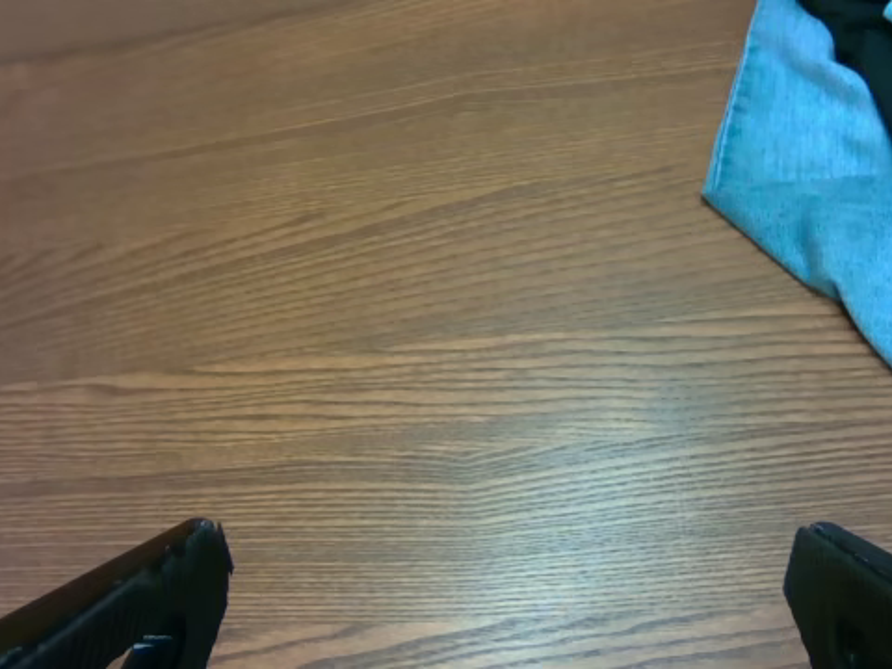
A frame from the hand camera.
Operator: Is the fingertip distance to the blue garment near x=813, y=184 shorter than 6 in?
Robot: No
